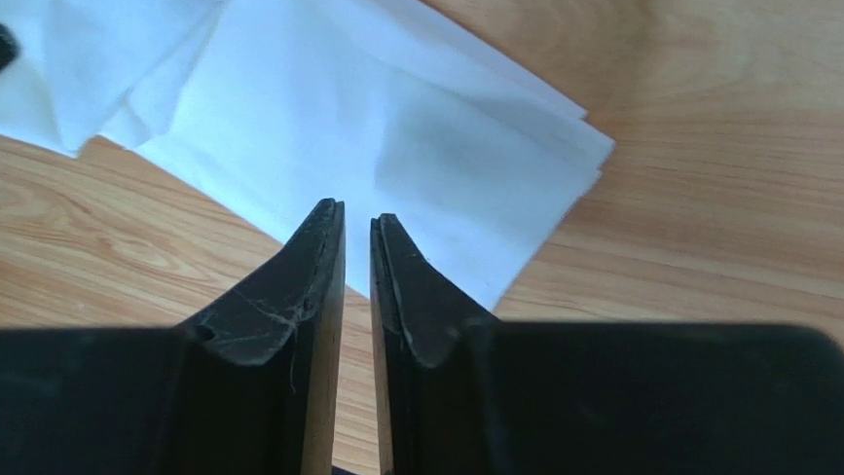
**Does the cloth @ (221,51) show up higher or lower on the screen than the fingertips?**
Higher

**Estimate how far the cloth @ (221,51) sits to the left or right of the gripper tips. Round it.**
Left by 4 cm

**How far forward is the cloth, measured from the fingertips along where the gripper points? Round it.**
5 cm

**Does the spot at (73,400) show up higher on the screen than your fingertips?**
No

